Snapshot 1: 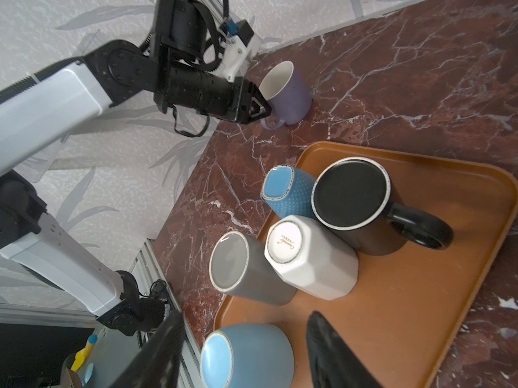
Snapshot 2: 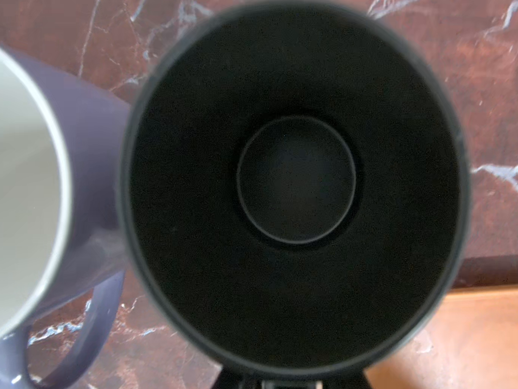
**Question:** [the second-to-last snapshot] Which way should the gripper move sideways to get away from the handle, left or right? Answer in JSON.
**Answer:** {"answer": "left"}

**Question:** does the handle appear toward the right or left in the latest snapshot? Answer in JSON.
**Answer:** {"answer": "left"}

